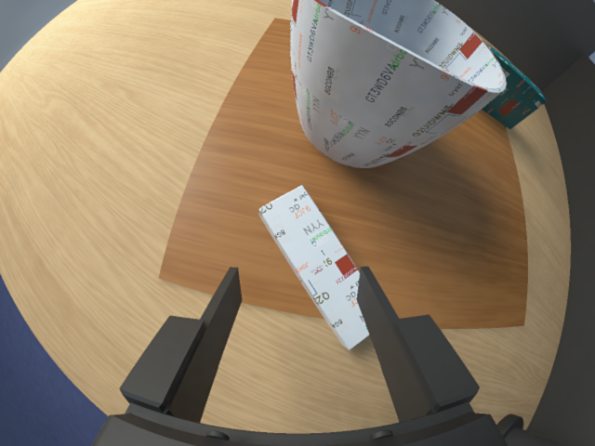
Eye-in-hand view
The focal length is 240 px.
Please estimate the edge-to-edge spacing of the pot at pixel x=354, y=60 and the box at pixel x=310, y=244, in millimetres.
39
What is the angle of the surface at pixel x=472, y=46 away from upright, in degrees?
1
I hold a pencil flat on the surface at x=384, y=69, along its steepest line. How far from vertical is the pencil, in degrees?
2
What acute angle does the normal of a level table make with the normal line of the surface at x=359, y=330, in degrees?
0
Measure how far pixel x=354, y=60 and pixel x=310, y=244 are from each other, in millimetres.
120
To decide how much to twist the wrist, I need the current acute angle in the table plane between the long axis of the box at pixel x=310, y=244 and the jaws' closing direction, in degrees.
58
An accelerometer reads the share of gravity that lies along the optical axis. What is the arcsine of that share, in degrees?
73
